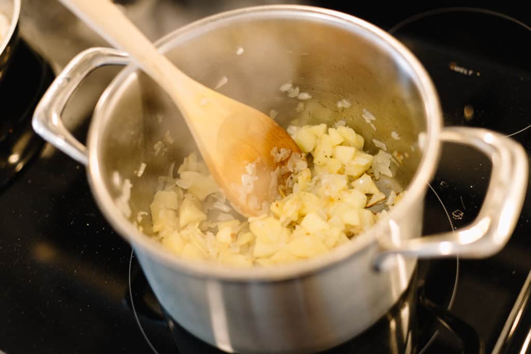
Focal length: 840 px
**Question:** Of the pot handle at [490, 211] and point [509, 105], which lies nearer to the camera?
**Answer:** Should be the pot handle at [490, 211].

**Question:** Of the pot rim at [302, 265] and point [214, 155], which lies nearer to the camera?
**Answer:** Should be the pot rim at [302, 265].

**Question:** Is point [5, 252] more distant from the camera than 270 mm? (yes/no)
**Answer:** yes

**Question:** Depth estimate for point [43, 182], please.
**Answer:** It's about 24.6 in away.

